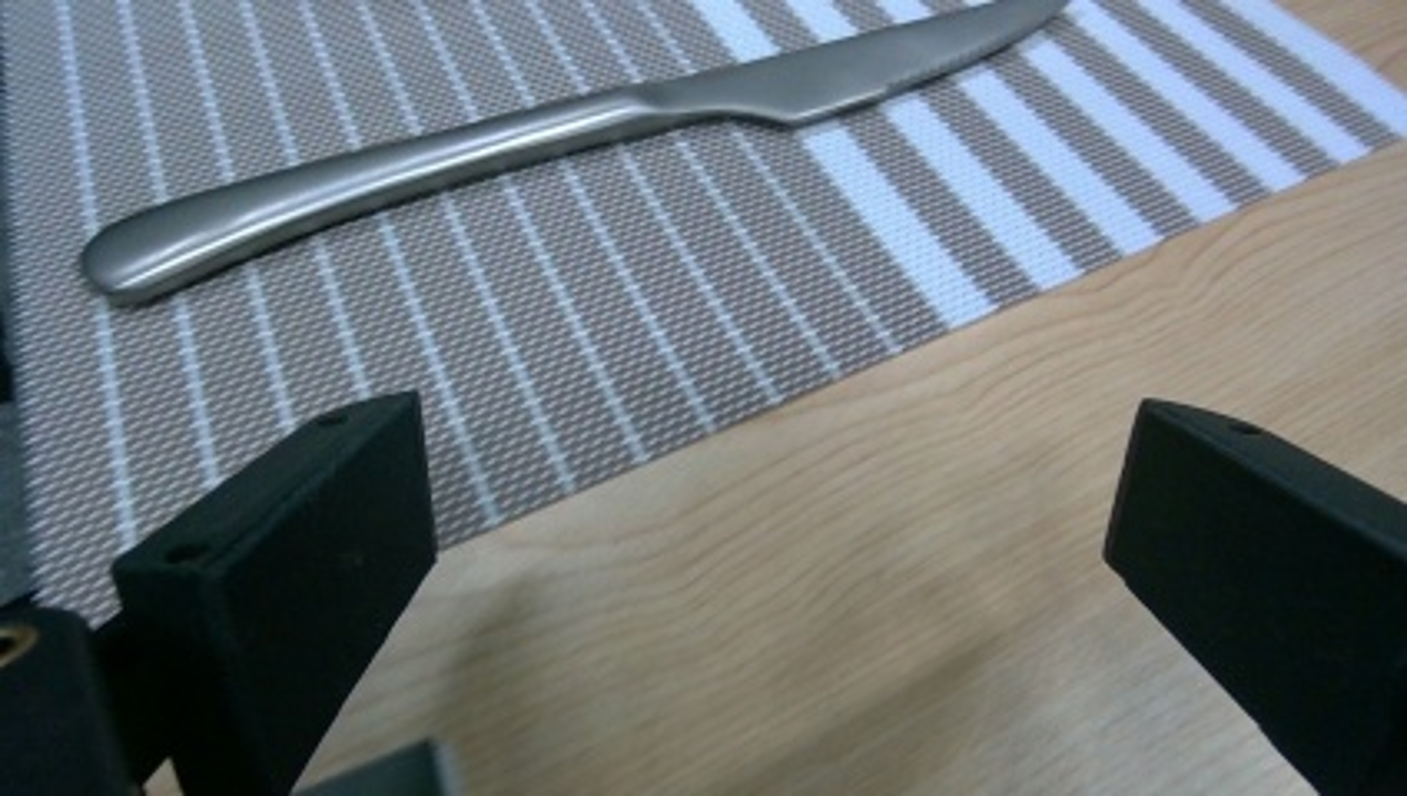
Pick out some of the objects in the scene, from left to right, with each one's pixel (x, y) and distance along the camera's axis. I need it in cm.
silver table knife: [160, 250], 12.9 cm
gray striped placemat: [562, 326], 13.2 cm

